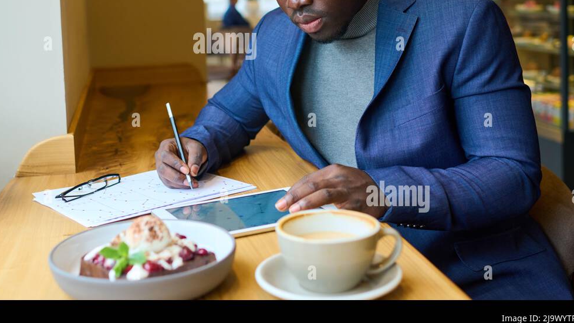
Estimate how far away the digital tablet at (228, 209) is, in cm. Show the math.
Opposite edges: (151, 213), (287, 189)
True size: about 24.6 cm
Size in pixels = sqrt((287 - 151)^2 + (213 - 189)^2) = 138 px
Focal length: about 690 px
Distance = focal length * true size / size in pixels = 690 * 24.6 / 138 = 123.0 cm
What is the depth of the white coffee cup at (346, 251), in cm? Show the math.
Opposite edges: (278, 246), (402, 246)
True size: about 14.9 cm
Size in pixels = 402 - 278 = 124 px
Distance = focal length * true size / size in pixels = 690 * 14.9 / 124 = 82.9 cm
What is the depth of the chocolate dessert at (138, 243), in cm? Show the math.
Opposite edges: (79, 274), (206, 249)
True size: about 16.3 cm
Size in pixels = sqrt((206 - 79)^2 + (274 - 249)^2) = 129 px
Distance = focal length * true size / size in pixels = 690 * 16.3 / 129 = 87.2 cm
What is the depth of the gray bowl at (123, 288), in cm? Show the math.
Opposite edges: (48, 259), (233, 259)
True size: about 22.4 cm
Size in pixels = 233 - 48 = 185 px
Distance = focal length * true size / size in pixels = 690 * 22.4 / 185 = 83.5 cm
